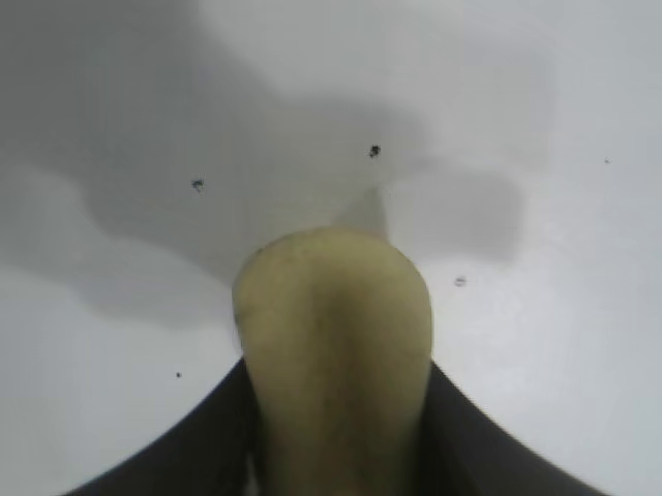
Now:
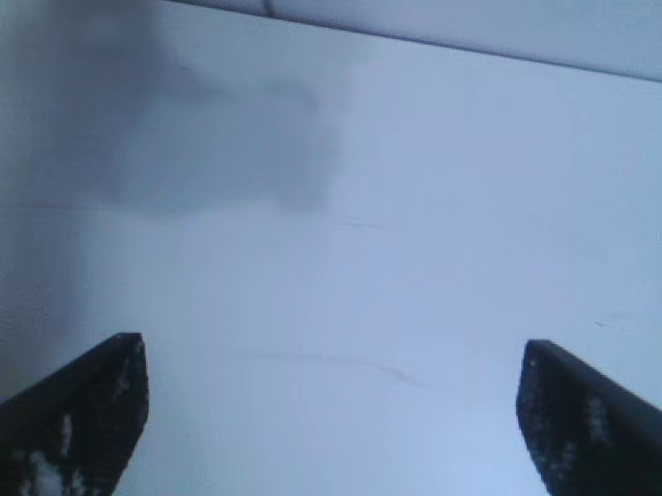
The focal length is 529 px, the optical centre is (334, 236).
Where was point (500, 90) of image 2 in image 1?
out of view
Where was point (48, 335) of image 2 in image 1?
out of view
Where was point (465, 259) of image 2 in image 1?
out of view
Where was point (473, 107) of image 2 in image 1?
out of view
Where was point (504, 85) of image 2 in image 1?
out of view
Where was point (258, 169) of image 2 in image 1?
out of view
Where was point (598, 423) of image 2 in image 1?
on the gripper
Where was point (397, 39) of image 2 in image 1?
out of view
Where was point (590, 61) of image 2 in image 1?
out of view
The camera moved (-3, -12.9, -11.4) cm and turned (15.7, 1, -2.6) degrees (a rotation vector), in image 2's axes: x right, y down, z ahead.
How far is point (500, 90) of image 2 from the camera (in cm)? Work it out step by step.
Match in image 1: out of view, so can't triangulate
Depth by eye ~ 27.1 cm
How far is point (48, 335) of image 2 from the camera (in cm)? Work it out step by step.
Match in image 1: out of view, so can't triangulate
Depth by eye ~ 26.0 cm
